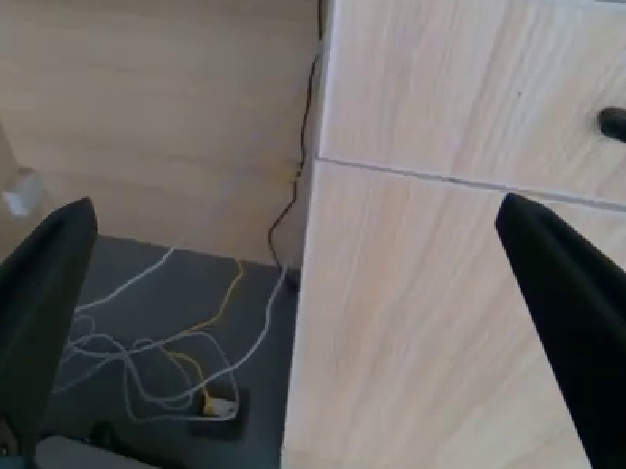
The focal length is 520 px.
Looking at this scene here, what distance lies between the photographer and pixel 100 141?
1.043 metres

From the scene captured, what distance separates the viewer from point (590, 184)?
367 millimetres

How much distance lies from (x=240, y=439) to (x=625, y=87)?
919 mm

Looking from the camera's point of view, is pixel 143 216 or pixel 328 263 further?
pixel 143 216

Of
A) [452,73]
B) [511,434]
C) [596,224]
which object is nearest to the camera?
[452,73]

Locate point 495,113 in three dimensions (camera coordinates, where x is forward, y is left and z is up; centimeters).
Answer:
(32.8, -11.0, 7.4)

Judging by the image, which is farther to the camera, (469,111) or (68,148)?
(68,148)

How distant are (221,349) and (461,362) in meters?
0.644

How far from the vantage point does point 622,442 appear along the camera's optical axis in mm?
88

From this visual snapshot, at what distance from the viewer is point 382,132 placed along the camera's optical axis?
35.0cm

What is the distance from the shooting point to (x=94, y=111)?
986 millimetres

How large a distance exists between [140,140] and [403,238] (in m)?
0.743

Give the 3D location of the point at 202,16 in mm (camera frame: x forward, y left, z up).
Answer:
(795, 173, 339)

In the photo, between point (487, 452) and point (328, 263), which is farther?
point (487, 452)

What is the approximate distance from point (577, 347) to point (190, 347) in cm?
108.5

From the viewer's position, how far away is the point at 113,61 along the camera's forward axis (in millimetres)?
888

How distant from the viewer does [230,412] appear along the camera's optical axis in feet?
3.410

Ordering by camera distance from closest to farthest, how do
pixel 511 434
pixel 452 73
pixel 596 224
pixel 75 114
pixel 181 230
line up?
pixel 452 73 < pixel 596 224 < pixel 511 434 < pixel 75 114 < pixel 181 230

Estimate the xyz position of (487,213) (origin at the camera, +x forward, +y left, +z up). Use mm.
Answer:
(401, -129, 16)

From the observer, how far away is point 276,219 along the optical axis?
112.3 centimetres

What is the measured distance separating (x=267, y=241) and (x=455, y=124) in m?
0.876

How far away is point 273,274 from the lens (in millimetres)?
1216

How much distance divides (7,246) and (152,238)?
0.336m
